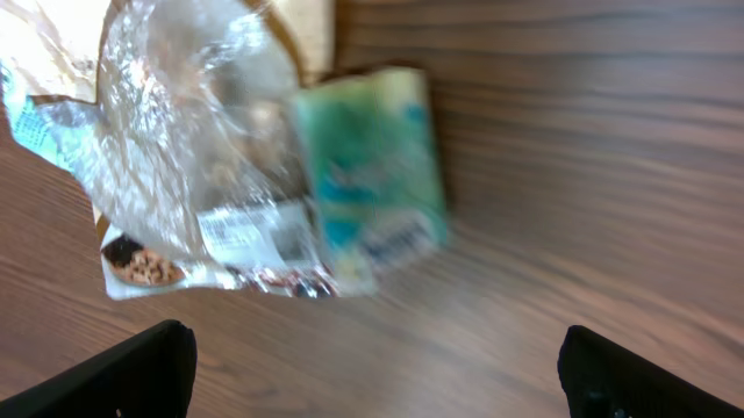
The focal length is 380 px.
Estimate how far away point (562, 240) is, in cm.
16.7
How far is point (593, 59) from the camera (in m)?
0.139
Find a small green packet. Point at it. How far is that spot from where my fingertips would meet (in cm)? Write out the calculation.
Where the fingertips would meet: pixel (369, 343), depth ≈ 9.5 cm
Small green packet: pixel (363, 116), depth ≈ 13.8 cm
Ahead = object depth - fingertip depth = 13.8 - 9.5 = 4.3 cm
Right of the fingertips ≈ -0.3 cm
Down from the fingertips ≈ -6.8 cm
Straight-line distance = sqrt(ahead^2 + right^2 + down^2) = sqrt(4.3^2 + (-0.3)^2 + (-6.8)^2) = 8.1 cm
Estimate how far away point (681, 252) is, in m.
0.154
